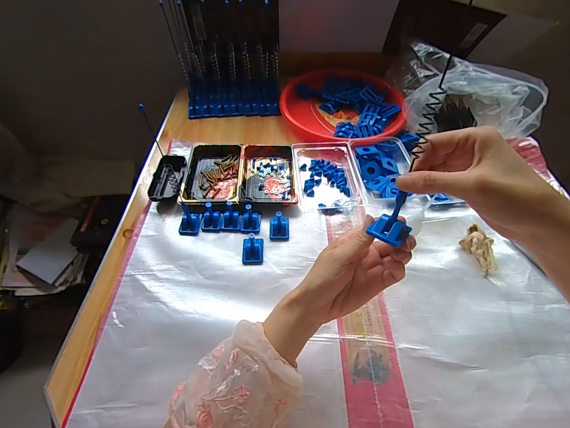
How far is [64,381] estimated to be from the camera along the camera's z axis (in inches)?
13.47

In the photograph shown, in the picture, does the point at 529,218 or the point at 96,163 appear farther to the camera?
the point at 96,163

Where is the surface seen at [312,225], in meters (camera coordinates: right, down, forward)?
(0.049, 0.021, 0.490)

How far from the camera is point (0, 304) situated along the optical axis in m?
0.890

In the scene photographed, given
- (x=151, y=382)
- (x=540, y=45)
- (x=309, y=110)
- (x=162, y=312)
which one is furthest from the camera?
(x=540, y=45)

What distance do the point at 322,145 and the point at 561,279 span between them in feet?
1.506

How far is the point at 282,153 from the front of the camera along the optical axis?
601mm

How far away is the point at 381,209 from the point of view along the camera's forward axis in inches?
20.21

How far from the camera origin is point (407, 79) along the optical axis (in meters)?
0.684

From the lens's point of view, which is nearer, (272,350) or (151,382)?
(272,350)

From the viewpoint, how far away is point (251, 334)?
0.281 metres

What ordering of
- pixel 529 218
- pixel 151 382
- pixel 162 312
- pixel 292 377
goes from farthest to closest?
pixel 162 312 > pixel 151 382 > pixel 292 377 > pixel 529 218

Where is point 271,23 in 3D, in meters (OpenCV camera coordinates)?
(-0.033, -0.482, 0.691)

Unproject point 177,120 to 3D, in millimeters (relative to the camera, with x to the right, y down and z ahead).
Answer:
(-269, -236, 685)

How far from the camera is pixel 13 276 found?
904 mm

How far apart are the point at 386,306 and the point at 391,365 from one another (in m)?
0.077

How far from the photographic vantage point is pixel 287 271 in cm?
43.1

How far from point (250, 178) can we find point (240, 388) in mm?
379

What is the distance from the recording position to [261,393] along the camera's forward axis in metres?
0.256

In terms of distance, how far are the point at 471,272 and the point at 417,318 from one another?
12.5cm

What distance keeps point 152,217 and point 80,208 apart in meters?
0.717

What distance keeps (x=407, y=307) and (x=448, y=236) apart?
162 mm

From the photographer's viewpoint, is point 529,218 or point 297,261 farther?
point 297,261
